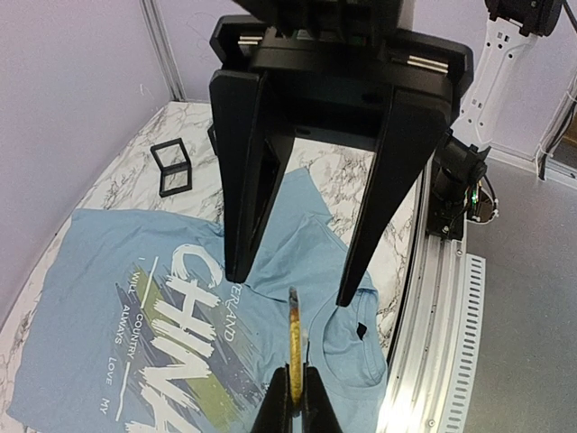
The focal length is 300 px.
Q: Distance from point <476, 263> to point <438, 306>?
Options: 10.8cm | 25.0cm | 7.1cm | 16.4cm
A: 10.8cm
Q: Range to point <277, 210>?
Options: 110.0cm | 52.8cm | 229.5cm | 25.3cm
A: 52.8cm
Q: Depth to point <343, 131>, please.
Options: 13.3cm | 4.8cm | 2.9cm | 8.0cm
A: 13.3cm
